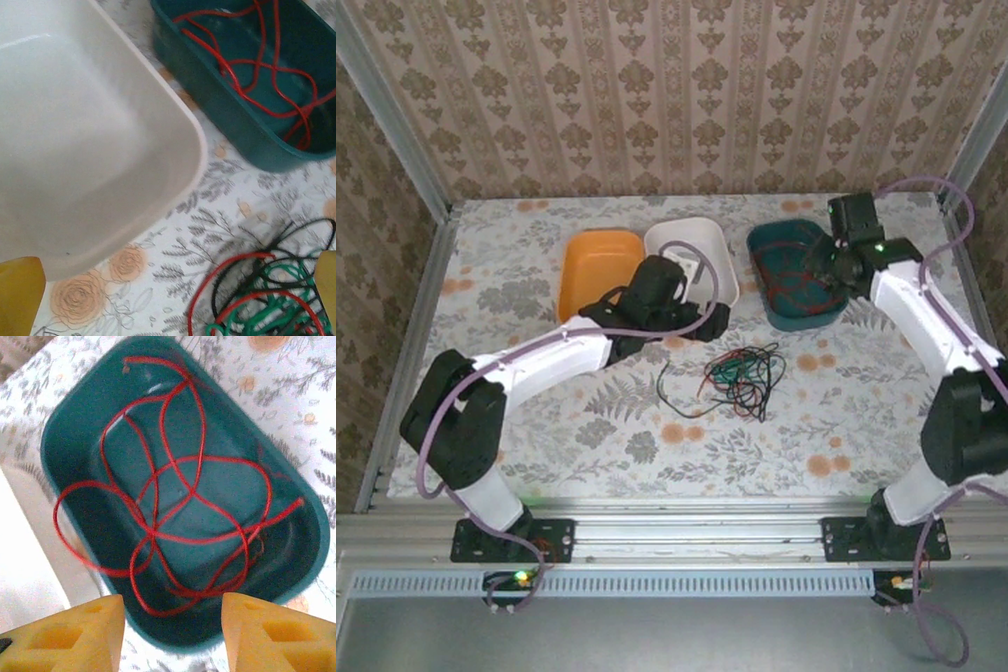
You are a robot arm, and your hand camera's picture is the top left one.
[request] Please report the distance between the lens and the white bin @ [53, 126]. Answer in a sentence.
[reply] In this image, the depth of the white bin @ [53, 126] is roughly 0.252 meters.
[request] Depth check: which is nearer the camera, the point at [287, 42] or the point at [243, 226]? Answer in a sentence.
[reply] The point at [287, 42] and the point at [243, 226] differ in depth, and the closer of them is the point at [243, 226].
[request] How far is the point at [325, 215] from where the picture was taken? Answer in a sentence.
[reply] The camera is separated from the point at [325, 215] by 0.273 meters.
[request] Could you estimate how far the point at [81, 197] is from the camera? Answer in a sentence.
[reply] The point at [81, 197] appears at a camera distance of 0.232 meters.
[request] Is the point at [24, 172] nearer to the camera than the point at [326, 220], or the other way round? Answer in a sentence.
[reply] When the point at [326, 220] and the point at [24, 172] are compared by distance to the camera, the closer is the point at [24, 172].
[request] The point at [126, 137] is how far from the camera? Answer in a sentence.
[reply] Relative to the camera, the point at [126, 137] sits at a depth of 0.261 meters.
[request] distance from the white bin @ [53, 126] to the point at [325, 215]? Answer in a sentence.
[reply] The vector from the white bin @ [53, 126] to the point at [325, 215] has a length of 0.282 meters.
